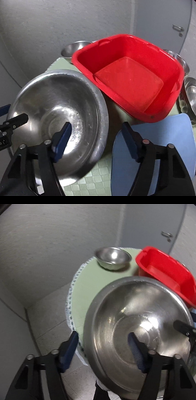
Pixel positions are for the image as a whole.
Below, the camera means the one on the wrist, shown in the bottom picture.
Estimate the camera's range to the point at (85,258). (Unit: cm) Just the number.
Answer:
116
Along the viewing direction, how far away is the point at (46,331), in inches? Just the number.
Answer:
43
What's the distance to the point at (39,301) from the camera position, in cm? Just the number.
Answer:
115
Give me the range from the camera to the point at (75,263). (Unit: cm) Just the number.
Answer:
112
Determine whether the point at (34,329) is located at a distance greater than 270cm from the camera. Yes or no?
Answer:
No
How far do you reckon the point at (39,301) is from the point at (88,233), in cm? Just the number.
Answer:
110
